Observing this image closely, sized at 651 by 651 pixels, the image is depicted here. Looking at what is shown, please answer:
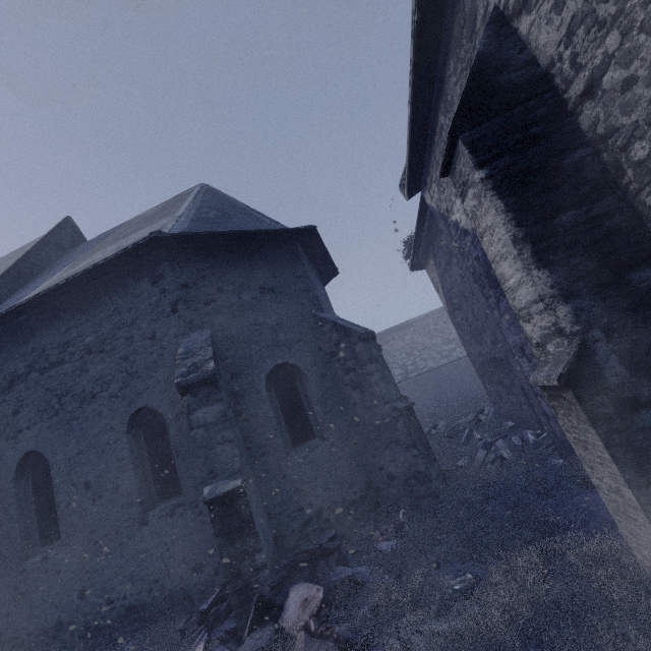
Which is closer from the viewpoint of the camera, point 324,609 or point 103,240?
point 324,609

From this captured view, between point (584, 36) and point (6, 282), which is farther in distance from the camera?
point (6, 282)

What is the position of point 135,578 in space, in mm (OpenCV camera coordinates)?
(-3574, 4763, 6133)

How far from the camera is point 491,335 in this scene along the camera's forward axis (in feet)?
31.2

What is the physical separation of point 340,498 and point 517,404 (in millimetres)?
6451

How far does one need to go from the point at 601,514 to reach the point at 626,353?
353cm

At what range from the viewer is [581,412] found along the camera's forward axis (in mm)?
2689

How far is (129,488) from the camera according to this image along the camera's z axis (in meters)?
6.48

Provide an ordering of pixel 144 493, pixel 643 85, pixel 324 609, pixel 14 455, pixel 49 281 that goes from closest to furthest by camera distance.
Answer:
pixel 643 85
pixel 324 609
pixel 144 493
pixel 14 455
pixel 49 281

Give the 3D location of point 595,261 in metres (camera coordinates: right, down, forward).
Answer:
(2.33, -0.55, 2.80)

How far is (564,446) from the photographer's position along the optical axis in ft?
20.3

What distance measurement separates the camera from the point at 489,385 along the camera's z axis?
11656mm

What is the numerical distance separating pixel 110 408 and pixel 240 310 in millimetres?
3390

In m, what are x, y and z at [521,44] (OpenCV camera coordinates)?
(1.94, -2.79, 3.22)

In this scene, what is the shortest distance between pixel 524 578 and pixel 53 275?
41.4 ft

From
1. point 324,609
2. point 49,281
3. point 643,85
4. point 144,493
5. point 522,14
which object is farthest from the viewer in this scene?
point 49,281

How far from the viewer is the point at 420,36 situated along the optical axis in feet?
14.4

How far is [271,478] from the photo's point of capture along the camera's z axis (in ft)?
21.1

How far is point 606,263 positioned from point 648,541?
224cm

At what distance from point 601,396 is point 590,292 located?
2.84ft

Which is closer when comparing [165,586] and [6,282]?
[165,586]

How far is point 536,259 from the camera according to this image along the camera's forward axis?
2.90 metres

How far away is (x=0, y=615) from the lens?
259 inches
